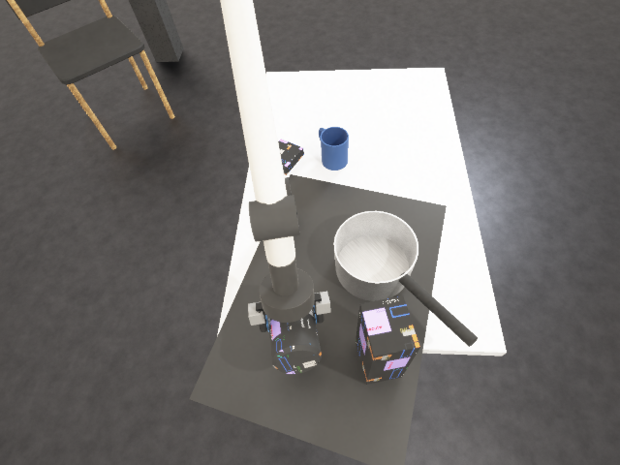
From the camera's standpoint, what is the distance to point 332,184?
0.985 meters

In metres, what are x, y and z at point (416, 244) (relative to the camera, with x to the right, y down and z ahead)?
(0.215, 0.025, 0.770)

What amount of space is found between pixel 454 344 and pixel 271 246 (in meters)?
0.462

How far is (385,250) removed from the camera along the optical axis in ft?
2.839

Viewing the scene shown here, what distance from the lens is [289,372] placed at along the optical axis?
0.616m

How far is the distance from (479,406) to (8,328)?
192.6cm

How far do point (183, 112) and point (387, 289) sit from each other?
2.002m

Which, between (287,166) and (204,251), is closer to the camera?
(287,166)

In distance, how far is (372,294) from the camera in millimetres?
773

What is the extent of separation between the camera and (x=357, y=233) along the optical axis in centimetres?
87.4

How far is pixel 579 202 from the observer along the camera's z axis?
5.827 ft

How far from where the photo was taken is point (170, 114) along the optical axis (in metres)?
2.269

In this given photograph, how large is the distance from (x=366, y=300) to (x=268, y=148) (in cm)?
44.8

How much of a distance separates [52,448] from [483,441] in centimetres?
152.0

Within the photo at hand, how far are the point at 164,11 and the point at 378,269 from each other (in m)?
2.395

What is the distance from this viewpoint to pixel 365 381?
0.711 m

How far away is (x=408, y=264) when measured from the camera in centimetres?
84.2

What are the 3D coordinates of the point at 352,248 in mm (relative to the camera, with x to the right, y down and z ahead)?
(97, 37, 874)

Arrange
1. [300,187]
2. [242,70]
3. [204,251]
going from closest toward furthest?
[242,70] < [300,187] < [204,251]

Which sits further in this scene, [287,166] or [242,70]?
[287,166]

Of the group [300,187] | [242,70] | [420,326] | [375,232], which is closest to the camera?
[242,70]

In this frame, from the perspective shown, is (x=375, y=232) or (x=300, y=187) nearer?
(x=375, y=232)

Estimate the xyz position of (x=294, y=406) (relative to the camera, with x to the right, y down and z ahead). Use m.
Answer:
(-0.030, 0.323, 0.706)
